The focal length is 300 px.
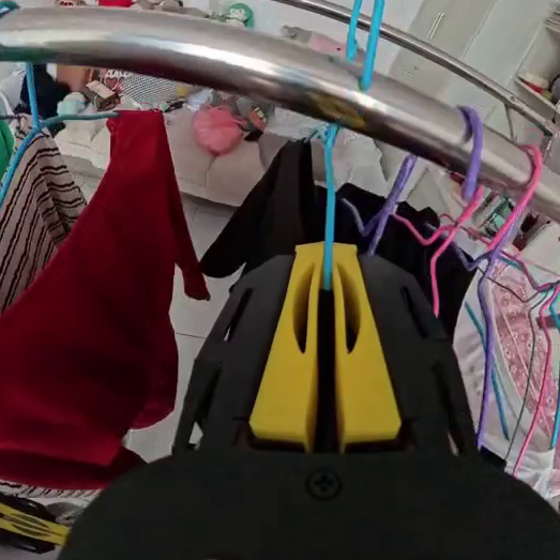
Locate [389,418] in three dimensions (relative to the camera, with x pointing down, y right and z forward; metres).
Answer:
(0.031, 0.024, 0.061)

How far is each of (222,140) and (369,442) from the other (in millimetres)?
1735

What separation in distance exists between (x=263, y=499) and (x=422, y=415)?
0.124 feet

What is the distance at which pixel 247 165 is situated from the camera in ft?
5.328

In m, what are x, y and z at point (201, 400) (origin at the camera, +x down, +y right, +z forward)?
(0.029, -0.019, 0.070)

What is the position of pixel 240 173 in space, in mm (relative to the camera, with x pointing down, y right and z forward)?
(-586, -230, 1611)

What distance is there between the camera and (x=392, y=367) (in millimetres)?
70

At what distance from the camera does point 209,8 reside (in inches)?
58.89

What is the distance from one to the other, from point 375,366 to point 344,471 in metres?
0.029

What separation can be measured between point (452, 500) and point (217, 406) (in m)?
0.053

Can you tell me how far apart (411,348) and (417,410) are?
0.017 metres

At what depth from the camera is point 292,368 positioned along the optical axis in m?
0.074

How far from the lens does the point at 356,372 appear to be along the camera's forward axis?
71 millimetres

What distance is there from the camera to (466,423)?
5.6cm

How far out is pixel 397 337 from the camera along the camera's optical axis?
0.248 ft

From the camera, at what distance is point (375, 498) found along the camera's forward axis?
0.044 metres

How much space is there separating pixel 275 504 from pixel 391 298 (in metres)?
0.064

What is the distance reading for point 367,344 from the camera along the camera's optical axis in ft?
0.250
